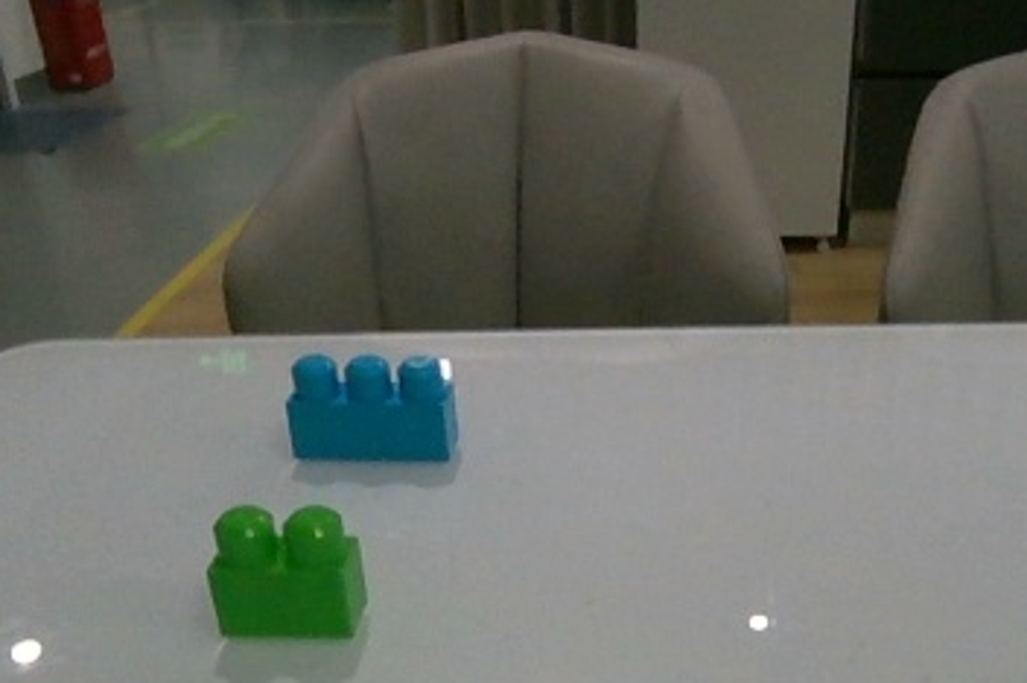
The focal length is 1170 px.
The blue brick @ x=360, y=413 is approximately 6 cm in width.
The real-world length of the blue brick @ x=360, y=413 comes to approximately 10 cm.
